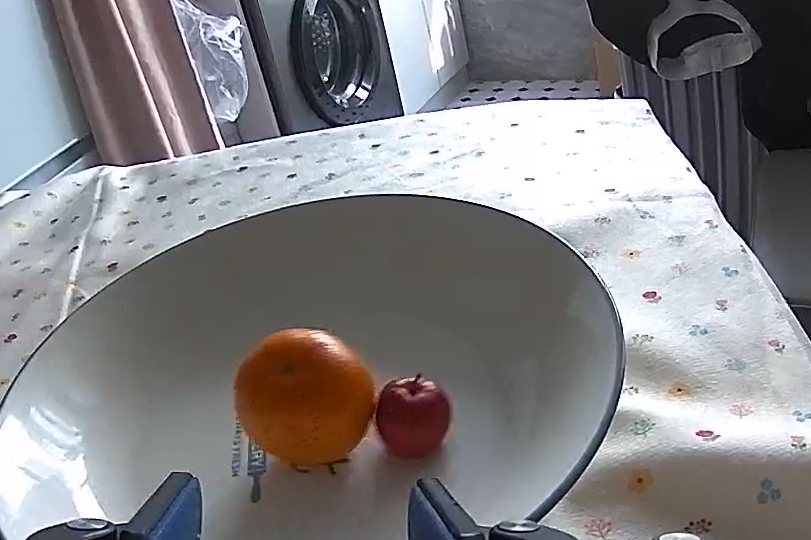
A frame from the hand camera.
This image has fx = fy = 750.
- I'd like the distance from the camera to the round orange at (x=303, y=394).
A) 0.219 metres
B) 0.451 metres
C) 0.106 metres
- A
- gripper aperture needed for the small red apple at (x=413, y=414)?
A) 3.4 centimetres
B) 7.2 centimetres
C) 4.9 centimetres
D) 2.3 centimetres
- D
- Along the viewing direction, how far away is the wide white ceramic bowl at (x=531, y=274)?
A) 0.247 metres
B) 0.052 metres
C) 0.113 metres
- A
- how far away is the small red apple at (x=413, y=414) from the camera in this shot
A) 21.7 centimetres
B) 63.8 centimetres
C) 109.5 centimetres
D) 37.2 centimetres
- A
